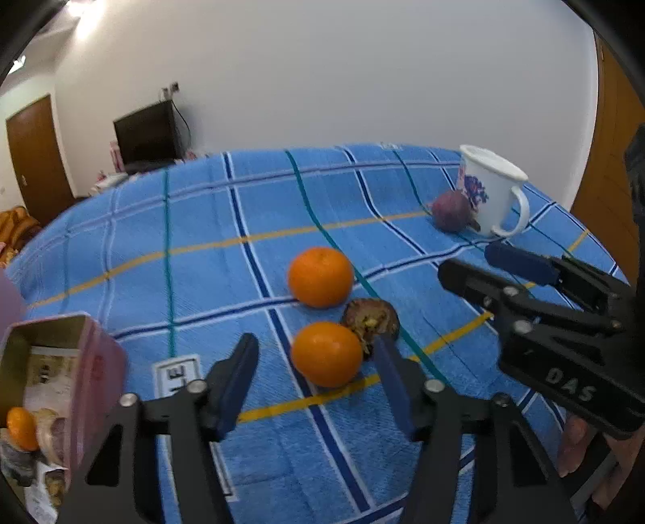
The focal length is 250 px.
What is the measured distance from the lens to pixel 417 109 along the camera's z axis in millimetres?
858

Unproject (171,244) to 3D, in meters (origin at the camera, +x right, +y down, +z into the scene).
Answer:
(-0.140, -0.031, 0.209)

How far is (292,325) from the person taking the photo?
0.164 metres

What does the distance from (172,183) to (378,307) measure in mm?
256

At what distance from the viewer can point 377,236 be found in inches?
9.56

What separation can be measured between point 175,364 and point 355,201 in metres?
0.246

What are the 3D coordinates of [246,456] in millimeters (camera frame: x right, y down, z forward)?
(-36, 94, 100)

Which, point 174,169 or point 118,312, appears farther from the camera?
point 174,169

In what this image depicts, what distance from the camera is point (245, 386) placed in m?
0.089

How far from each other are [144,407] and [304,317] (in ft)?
0.399

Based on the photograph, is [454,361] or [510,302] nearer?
[510,302]

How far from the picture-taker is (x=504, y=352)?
63 mm

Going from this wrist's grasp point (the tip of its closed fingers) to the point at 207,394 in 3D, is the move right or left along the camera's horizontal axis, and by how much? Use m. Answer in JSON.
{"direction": "left", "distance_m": 0.036}

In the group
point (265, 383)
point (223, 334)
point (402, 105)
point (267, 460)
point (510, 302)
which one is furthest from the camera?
point (402, 105)

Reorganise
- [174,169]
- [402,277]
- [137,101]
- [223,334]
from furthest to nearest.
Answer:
[137,101], [174,169], [402,277], [223,334]

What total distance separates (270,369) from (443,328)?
0.122 m

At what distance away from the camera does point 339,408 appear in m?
0.123

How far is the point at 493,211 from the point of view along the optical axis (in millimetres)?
232

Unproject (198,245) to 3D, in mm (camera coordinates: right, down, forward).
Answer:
(-111, -29, 214)

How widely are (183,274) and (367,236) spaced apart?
0.581 feet

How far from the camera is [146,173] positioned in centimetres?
140.6

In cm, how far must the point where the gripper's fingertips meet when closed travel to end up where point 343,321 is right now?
3.0

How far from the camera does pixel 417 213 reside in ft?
0.933

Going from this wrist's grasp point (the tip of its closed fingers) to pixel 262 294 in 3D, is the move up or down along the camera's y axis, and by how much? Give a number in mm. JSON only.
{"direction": "up", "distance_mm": 20}

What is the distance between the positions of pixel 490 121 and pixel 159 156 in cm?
197.3

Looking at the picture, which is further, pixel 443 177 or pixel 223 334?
pixel 443 177

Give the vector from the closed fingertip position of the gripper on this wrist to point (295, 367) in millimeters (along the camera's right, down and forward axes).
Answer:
(-11, 16, 0)
